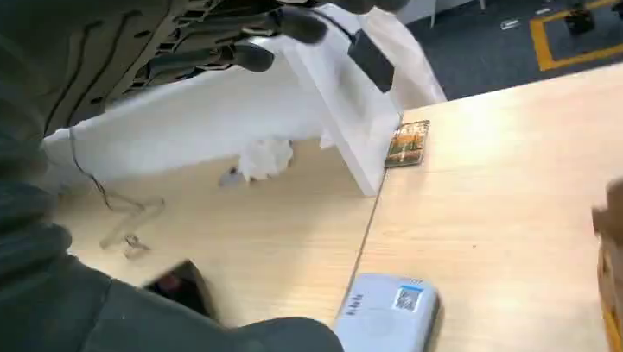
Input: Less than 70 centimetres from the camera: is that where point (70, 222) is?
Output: No.
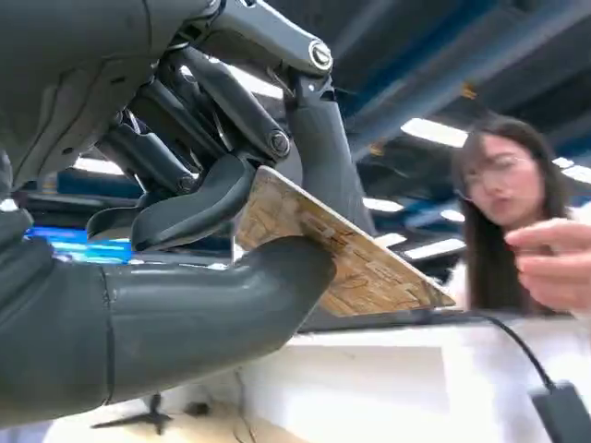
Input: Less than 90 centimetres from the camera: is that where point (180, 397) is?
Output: No.
